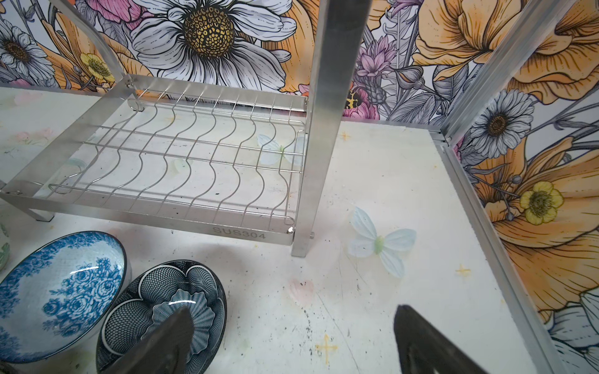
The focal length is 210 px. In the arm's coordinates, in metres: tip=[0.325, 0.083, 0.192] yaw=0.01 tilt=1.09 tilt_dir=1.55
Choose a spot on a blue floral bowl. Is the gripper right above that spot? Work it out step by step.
Blue floral bowl: pixel (59, 291)
Where the gripper would land: (283, 342)
Offset right in the image ≈ -0.271 m
Offset up in the image ≈ 0.051 m
Image right, in the arm's axes = (cos(yaw), sin(yaw)) = (cos(0.01), sin(0.01)) = (1.000, 0.010)
Image up, in the arm's axes = (-sin(yaw), cos(yaw)) = (-0.010, 1.000)
Move = offset right · image right + offset up · image up = -0.271 · (1.000, 0.010) + 0.051 · (-0.010, 1.000) = (-0.272, 0.048) m
Target = tip + move = (0.325, 0.083) + (-0.272, 0.048) = (0.053, 0.131) m
Length of the move = √((-0.272)² + 0.048²) = 0.276 m
Lined up (within 0.02 m)? 0.276 ≥ 0.02, so no
